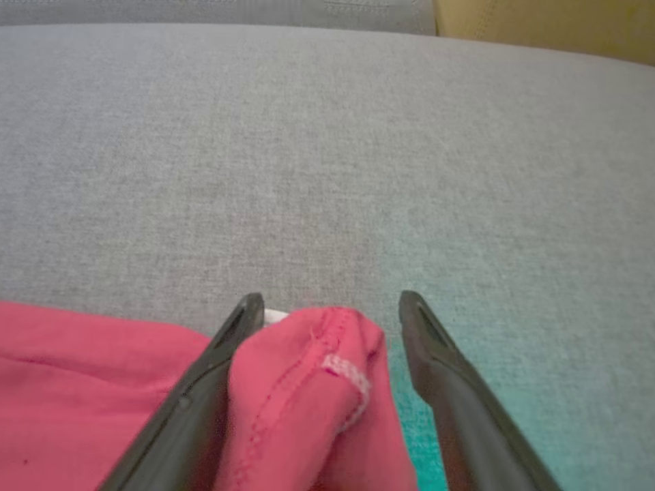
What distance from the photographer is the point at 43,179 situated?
136mm

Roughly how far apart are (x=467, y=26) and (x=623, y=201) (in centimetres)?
33.3

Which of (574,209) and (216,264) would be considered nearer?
(216,264)

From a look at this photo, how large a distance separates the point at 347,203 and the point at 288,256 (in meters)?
0.035

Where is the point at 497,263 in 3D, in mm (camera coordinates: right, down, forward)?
(65, 7, 129)

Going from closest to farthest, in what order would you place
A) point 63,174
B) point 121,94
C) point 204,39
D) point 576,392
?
point 576,392 → point 63,174 → point 121,94 → point 204,39

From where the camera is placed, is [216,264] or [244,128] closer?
[216,264]

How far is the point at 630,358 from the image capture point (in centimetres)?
11.3

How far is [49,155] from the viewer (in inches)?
5.69

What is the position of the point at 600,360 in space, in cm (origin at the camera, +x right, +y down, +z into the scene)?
(9.4, 3.9, 11.1)

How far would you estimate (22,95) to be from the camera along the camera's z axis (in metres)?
0.171

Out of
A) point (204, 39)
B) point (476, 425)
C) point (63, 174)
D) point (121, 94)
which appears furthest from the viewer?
point (204, 39)

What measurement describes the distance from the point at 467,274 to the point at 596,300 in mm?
50

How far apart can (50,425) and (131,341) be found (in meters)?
0.028

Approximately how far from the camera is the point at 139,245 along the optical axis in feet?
0.397

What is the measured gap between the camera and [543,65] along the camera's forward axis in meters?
0.238

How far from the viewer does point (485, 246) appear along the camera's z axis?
0.436 feet

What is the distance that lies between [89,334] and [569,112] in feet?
0.843

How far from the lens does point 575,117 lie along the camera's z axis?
197 mm

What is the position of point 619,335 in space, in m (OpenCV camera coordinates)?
(0.106, 0.032, 0.117)

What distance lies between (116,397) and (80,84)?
0.173 meters

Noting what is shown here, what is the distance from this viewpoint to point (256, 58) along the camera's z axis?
8.20 inches

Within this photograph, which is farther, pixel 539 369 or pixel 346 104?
pixel 346 104
